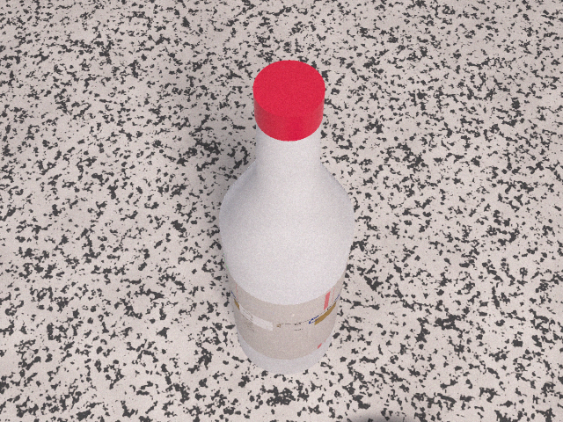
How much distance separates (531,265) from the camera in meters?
0.579

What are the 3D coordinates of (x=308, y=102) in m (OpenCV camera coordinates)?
(0.011, -0.044, 0.286)

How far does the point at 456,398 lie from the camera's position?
527 mm

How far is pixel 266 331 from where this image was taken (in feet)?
1.482

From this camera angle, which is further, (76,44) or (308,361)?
(76,44)

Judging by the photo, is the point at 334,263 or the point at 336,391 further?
the point at 336,391

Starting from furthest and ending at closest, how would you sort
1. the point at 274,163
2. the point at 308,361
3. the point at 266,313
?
the point at 308,361
the point at 266,313
the point at 274,163

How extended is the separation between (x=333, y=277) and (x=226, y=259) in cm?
6.3

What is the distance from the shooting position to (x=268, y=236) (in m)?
0.355

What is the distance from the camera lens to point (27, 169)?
0.624 metres

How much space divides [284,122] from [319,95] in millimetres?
19

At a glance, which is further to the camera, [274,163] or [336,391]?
[336,391]

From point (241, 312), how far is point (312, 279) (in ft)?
0.302

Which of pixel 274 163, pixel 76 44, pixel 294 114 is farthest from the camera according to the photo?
pixel 76 44

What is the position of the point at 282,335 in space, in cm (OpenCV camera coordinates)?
(0.1, 8.1, 45.3)

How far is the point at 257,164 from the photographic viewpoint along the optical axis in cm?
33.2

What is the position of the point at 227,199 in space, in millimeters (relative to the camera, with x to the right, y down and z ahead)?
(-30, -7, 383)

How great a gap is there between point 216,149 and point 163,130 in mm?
54

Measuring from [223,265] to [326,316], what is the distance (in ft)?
0.491

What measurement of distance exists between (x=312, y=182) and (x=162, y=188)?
30.3 cm

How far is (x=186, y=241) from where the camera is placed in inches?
23.22

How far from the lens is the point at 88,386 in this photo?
531 millimetres

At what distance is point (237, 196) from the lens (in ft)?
1.196
